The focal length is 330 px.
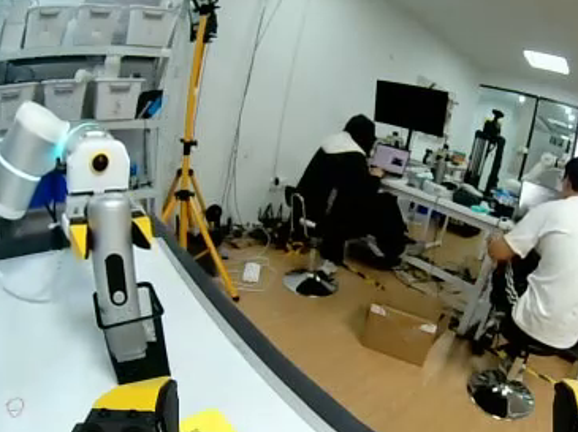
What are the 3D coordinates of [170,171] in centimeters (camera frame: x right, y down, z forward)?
(-92.8, -34.5, 246.1)

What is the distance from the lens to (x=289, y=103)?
301.1 centimetres

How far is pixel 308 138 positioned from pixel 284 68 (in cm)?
74.4

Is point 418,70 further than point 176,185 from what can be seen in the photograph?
Yes

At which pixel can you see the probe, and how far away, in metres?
[108, 252], 0.304 metres

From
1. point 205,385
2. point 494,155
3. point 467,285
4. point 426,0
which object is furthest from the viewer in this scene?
point 494,155

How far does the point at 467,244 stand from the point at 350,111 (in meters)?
2.03

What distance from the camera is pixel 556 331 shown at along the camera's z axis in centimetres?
89.3

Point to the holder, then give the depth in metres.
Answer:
[148,337], 0.332 metres

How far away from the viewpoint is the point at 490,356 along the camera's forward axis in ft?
4.98

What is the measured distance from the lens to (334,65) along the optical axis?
124.59 inches

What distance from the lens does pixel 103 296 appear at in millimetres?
312

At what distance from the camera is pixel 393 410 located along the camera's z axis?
1195 mm

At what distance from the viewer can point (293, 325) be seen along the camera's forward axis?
1.78 m

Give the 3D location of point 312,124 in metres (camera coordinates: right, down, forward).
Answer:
(0.211, -0.910, 3.236)

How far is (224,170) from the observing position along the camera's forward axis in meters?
2.81

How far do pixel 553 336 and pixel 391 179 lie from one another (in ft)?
4.82

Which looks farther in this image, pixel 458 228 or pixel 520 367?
pixel 458 228

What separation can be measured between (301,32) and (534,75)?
3.91 metres
